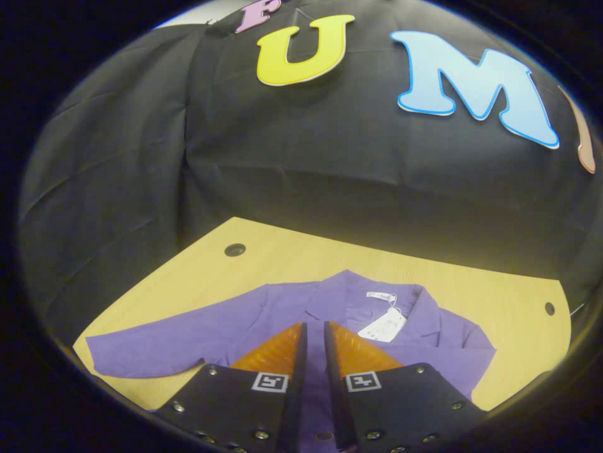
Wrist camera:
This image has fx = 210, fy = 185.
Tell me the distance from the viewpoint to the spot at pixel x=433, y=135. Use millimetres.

About 276 millimetres

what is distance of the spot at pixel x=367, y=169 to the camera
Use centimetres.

About 38.1 centimetres

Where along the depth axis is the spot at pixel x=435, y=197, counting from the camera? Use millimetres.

About 325 millimetres

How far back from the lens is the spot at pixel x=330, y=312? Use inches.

About 11.3 inches

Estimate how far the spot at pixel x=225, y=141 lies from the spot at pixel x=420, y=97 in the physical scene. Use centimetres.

About 53.9 centimetres

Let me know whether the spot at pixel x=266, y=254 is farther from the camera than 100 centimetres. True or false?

False

